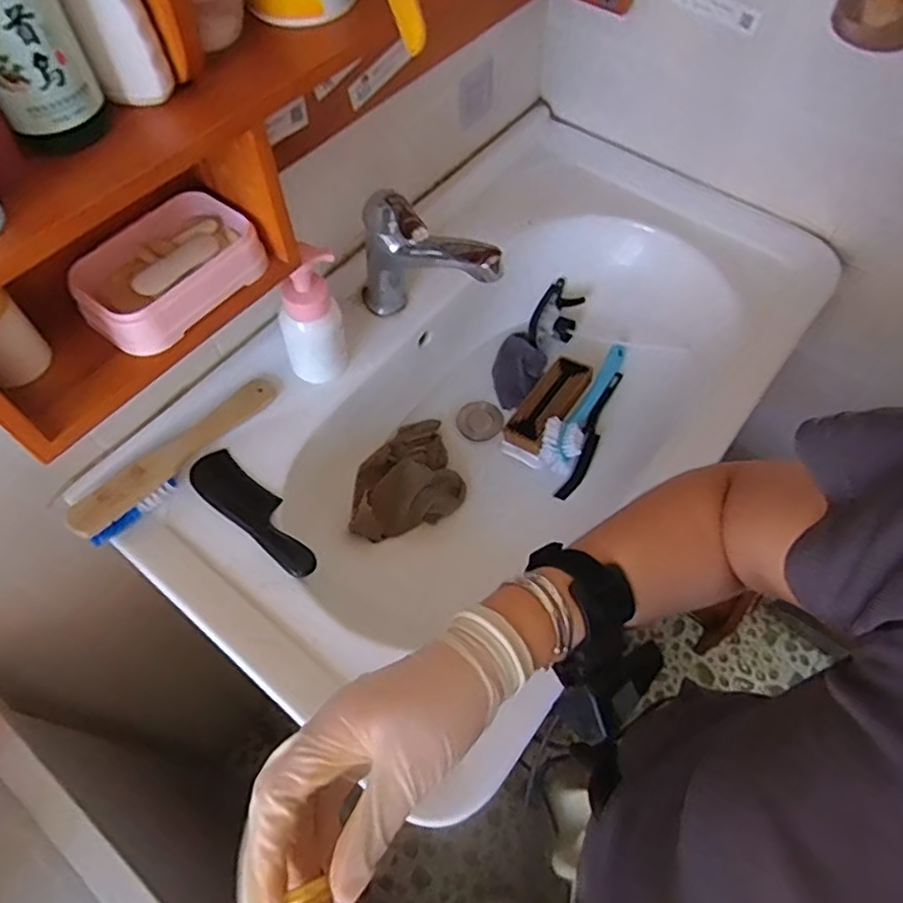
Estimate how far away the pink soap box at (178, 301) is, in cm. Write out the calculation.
Opposite edges: (87, 324), (245, 215)
Real size across the view ≈ 14.8 cm
Apparent size = √((245 - 87)² + (324 - 215)²) = 192 px
Focal length ≈ 650 px
Distance from the camera = focal length · real size / apparent size = 650 · 14.8 / 192 = 50.1 cm
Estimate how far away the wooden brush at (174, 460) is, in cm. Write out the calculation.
Opposite edges: (71, 531), (278, 387)
Real size across the view ≈ 25.5 cm
Apparent size = √((278 - 71)² + (531 - 387)²) = 252 px
Distance from the camera = focal length · real size / apparent size = 650 · 25.5 / 252 = 65.8 cm
